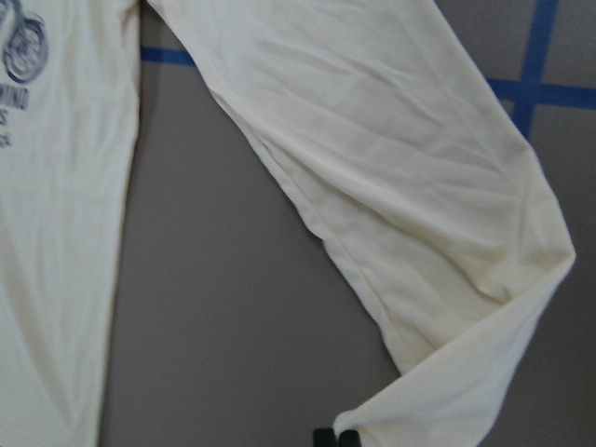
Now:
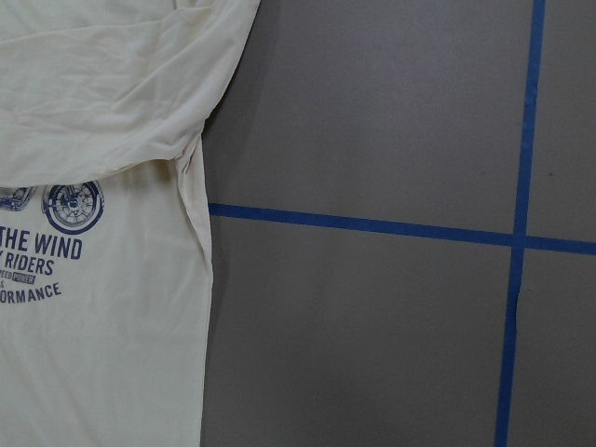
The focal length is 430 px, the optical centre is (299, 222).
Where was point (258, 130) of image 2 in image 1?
out of view
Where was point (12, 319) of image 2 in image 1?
out of view
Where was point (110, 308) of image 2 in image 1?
[46, 161]
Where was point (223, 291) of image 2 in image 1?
[146, 150]
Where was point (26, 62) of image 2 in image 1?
out of view
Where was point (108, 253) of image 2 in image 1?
[47, 103]
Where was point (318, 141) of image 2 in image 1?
out of view
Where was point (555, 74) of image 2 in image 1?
out of view
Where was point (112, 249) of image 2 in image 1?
[51, 98]
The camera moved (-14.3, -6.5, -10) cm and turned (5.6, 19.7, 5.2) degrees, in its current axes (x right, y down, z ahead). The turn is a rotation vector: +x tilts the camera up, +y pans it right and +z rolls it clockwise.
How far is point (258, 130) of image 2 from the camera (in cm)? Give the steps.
Same point in image 1: out of view, so can't triangulate
Depth ≈ 35.8 cm
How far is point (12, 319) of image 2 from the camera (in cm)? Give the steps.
Same point in image 1: out of view, so can't triangulate
Depth ≈ 34.9 cm
